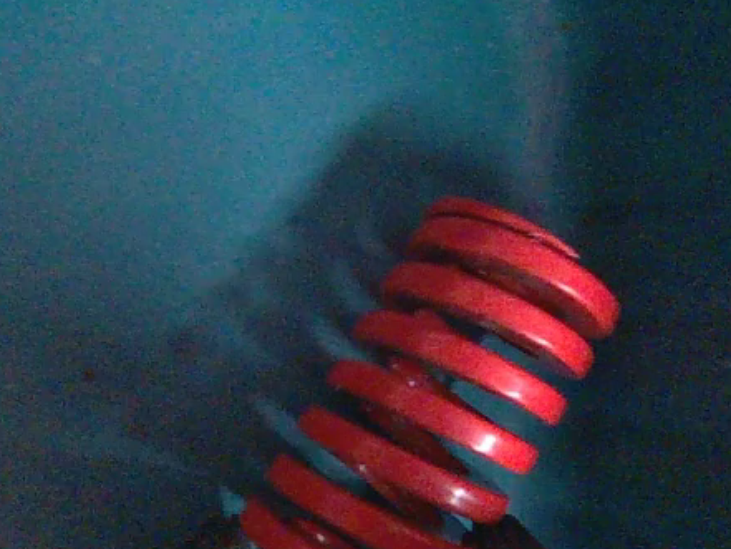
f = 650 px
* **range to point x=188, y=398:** 9.2 centimetres
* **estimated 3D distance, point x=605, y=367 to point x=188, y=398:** 6.3 centimetres
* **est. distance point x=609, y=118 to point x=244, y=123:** 5.5 centimetres
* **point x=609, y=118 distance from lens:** 10.1 centimetres
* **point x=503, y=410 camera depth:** 10.5 centimetres
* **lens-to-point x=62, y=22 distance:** 8.8 centimetres
